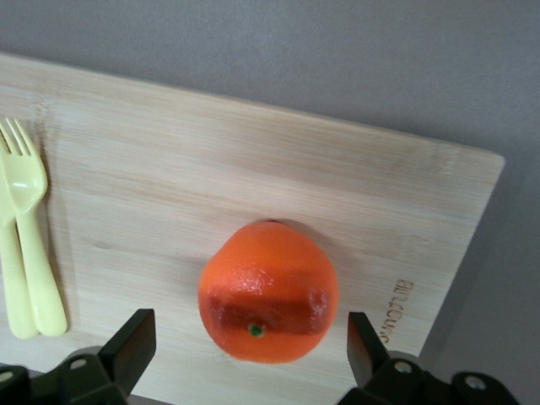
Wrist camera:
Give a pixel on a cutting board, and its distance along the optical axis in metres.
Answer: (253, 186), 0.19 meters
